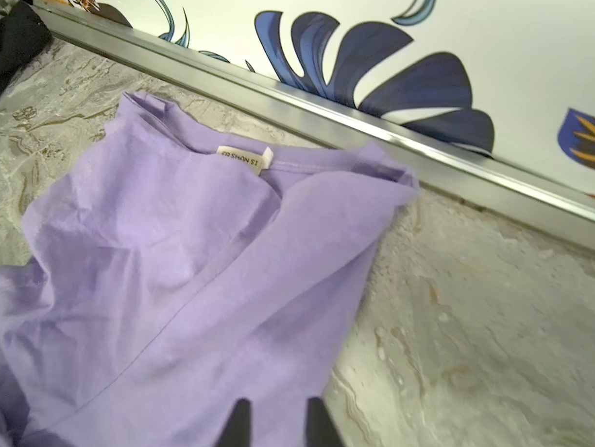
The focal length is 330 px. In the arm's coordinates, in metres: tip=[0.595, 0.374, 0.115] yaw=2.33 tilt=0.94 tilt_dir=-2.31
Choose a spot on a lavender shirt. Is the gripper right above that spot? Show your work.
Lavender shirt: at (181, 299)
Where the gripper would land: (298, 416)
Offset right in the image: about -0.069 m
Offset up in the image: about 0.056 m
Image right, in the arm's axes = (cos(yaw), sin(yaw)) = (cos(2.33), sin(2.33)) = (-0.688, 0.725)
Image up, in the arm's axes = (-sin(yaw), cos(yaw)) = (-0.725, -0.688)
Move = offset right * image right + offset up * image up = -0.069 * (-0.688, 0.725) + 0.056 * (-0.725, -0.688) = (0.007, -0.089) m
New position = tip + move = (0.595, 0.374) + (0.007, -0.089) = (0.602, 0.285) m
Distance to move = sqrt(0.007^2 + (-0.089)^2) = 0.089 m
Lined up (within 0.02 m)? 0.089 >= 0.02, so no
